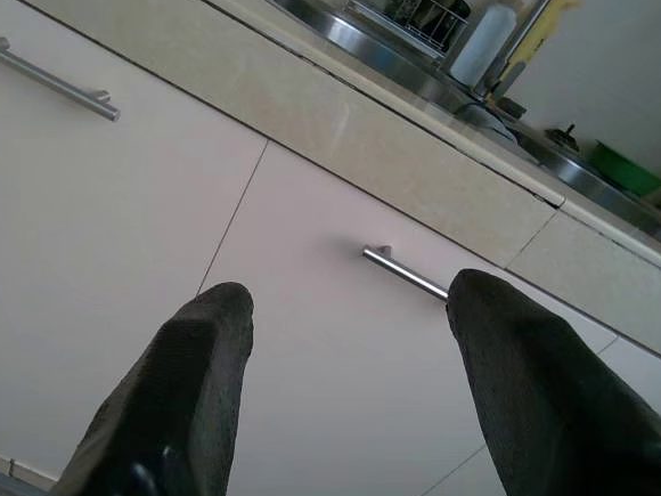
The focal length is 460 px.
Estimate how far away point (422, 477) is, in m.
0.598
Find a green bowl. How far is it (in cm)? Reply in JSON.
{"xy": [625, 172], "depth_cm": 83.0}
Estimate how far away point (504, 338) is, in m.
0.077
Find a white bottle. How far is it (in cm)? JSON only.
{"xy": [498, 22], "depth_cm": 78.0}
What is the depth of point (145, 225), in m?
0.465
